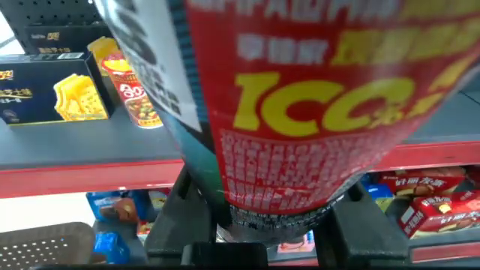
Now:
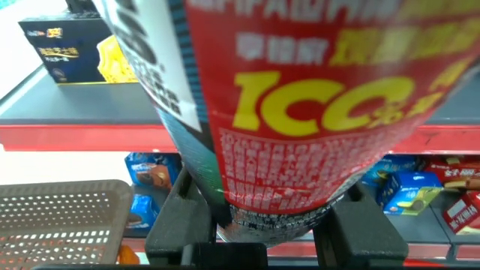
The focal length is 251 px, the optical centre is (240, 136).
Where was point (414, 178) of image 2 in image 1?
[369, 190]
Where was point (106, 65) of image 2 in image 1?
[64, 104]
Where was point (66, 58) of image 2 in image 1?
[18, 99]
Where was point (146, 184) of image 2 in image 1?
[111, 219]
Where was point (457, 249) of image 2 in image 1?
[412, 252]
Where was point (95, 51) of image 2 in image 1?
[51, 91]
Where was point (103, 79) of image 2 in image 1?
[61, 118]
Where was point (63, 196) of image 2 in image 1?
[15, 246]
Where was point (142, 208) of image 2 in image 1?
[107, 245]
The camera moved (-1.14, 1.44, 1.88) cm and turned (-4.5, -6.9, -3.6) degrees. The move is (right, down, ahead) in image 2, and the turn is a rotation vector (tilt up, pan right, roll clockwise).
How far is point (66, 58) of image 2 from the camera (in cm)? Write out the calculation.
In image 1: (18, 99)
Lens distortion: small
With the camera's turn undone = (18, 99) rotated by (4.5, 6.9, 3.6) degrees = (67, 71)
Parallax in y = 71 - 58 = 13 px
Pixels from centre = 71 - 136 = -65 px
Depth = (focal length × move down - pixels from centre × move ahead) / parallax = (251 × 1.44 - (-65) × 1.88) / 13 = (361.44 - (-122.2)) / 13 = 483.64 / 13 = 37.2 cm
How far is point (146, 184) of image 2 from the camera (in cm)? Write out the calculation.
In image 1: (111, 219)
Lens distortion: small
With the camera's turn undone = (111, 219) rotated by (4.5, 6.9, 3.6) degrees = (145, 187)
Parallax in y = 187 - 184 = 3 px, too small to triangulate
Estimated depth ≈ 69.3 cm
